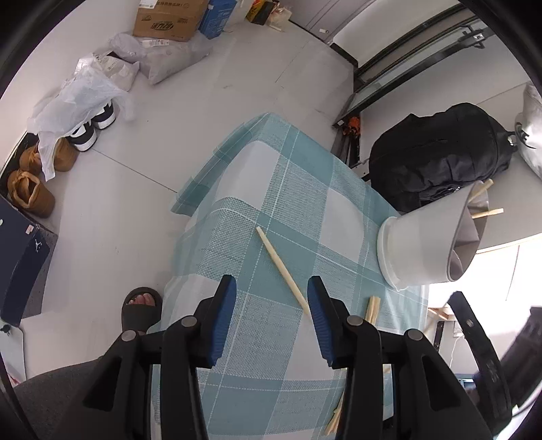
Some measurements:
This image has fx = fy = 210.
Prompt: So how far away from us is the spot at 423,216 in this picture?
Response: 20.8 cm

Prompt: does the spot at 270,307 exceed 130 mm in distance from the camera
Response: yes

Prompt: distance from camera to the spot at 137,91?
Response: 52.5 cm

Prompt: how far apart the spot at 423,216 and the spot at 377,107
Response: 110.3 cm

